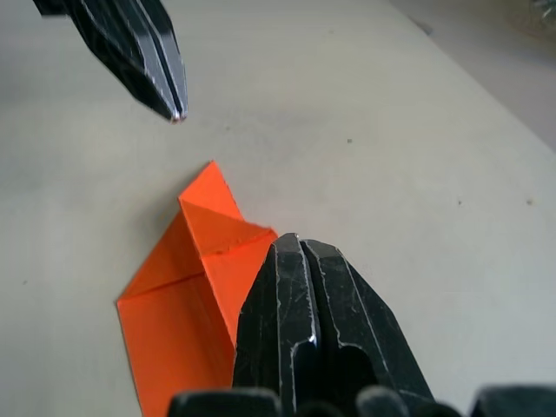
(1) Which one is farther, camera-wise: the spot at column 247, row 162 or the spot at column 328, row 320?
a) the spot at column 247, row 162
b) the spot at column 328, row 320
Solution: a
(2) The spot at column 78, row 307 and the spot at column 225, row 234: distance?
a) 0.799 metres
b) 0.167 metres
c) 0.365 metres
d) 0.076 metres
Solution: d
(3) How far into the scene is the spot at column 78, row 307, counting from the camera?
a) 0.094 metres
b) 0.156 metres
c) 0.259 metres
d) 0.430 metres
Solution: b
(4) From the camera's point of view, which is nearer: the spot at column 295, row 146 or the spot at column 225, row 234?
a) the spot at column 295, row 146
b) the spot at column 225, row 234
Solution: b
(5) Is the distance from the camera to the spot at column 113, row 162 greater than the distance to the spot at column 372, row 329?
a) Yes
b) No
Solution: a
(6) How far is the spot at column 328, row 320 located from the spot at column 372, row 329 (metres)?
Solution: 0.008 metres
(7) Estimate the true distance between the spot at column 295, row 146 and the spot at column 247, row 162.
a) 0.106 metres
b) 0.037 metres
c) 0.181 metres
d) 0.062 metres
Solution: b
